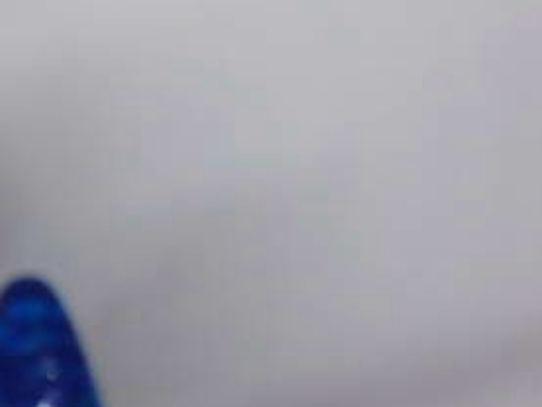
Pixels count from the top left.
At what distance from the camera does the surface at (0, 224) appear (inches)? Format: JSON
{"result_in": 4.0}

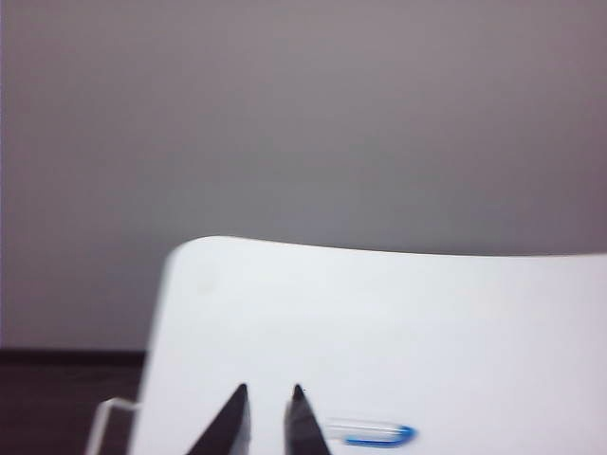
At what distance from the camera does the surface at (579, 190) appear (inches)? Format: JSON
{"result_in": 35.7}

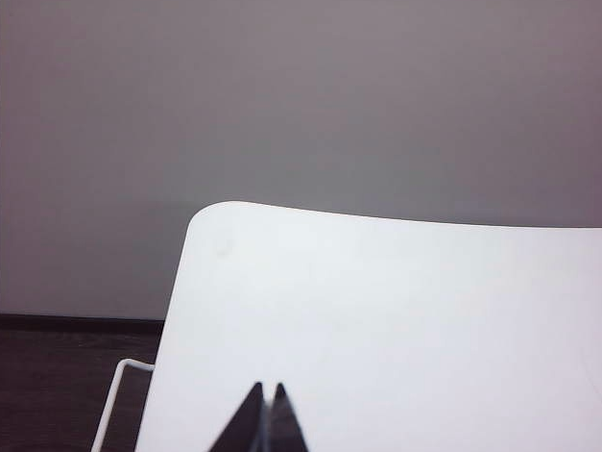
At what distance from the camera does the surface at (548, 396) appear (inches)? Format: JSON
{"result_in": 12.7}

